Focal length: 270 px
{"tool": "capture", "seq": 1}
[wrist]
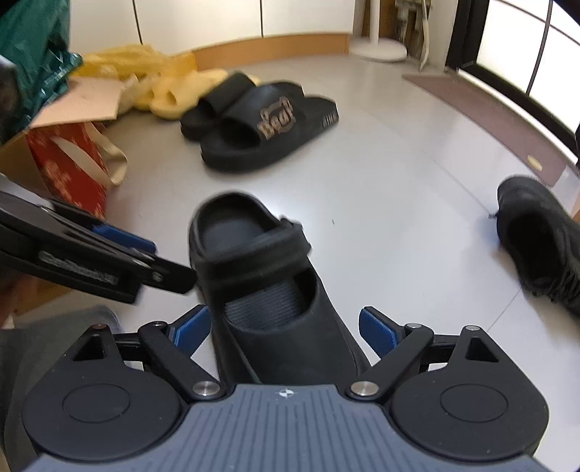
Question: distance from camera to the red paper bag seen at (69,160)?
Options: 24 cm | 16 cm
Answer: 24 cm

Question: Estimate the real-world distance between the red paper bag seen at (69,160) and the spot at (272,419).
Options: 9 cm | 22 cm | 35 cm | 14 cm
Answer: 35 cm

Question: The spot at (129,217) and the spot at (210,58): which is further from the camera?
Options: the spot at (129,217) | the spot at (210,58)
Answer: the spot at (210,58)

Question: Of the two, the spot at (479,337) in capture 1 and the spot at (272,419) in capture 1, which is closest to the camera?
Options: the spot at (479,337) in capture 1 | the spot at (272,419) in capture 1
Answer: the spot at (272,419) in capture 1

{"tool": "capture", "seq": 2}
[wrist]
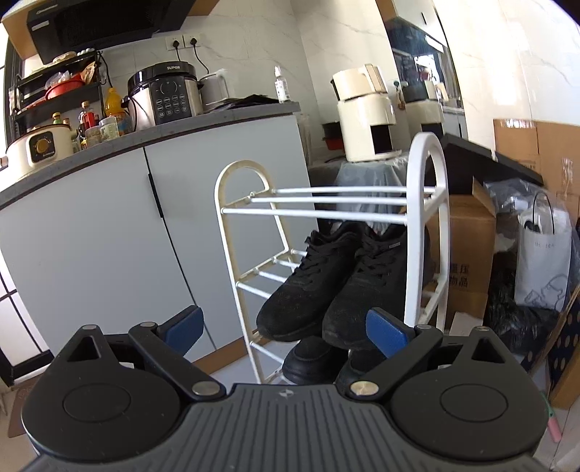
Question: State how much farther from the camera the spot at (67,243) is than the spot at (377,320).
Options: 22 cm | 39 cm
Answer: 39 cm

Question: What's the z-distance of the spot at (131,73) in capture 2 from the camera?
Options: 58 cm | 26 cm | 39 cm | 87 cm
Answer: 87 cm

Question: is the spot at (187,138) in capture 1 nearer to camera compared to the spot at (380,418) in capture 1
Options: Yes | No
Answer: No

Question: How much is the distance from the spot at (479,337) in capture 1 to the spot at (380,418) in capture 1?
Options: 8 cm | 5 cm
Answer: 5 cm

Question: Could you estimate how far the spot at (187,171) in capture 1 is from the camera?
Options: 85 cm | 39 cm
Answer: 39 cm

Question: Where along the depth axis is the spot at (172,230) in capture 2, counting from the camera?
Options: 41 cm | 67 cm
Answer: 67 cm

